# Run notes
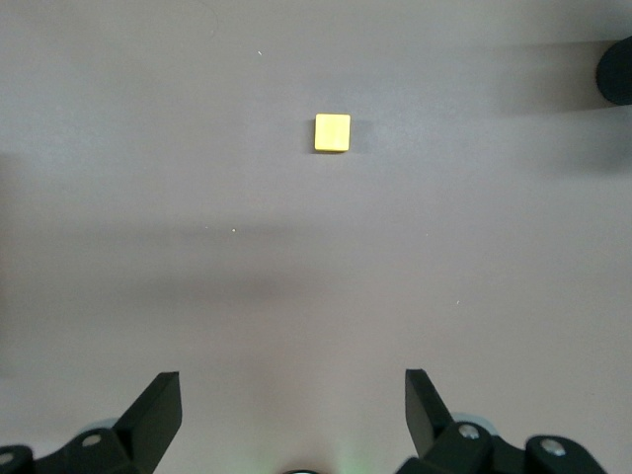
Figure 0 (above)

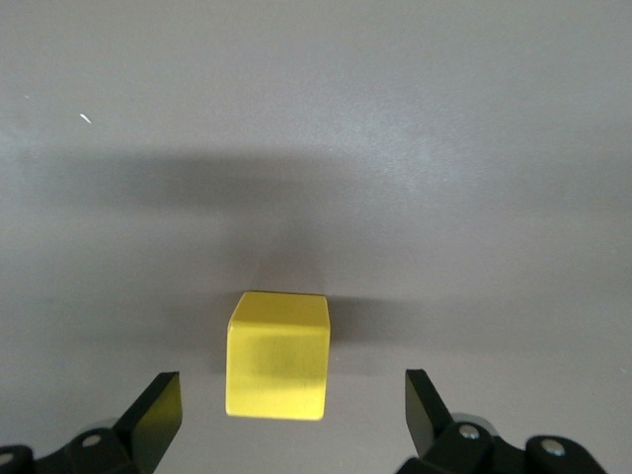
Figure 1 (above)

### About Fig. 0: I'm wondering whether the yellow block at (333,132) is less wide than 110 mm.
Yes

